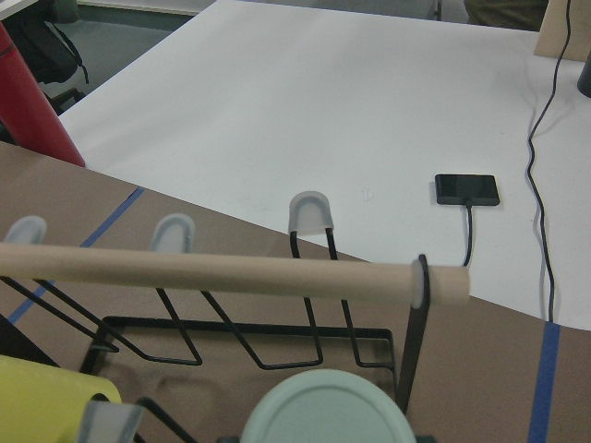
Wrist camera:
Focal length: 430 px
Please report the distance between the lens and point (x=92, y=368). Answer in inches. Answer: 12.7in from the camera.
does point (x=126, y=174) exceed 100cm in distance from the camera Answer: No
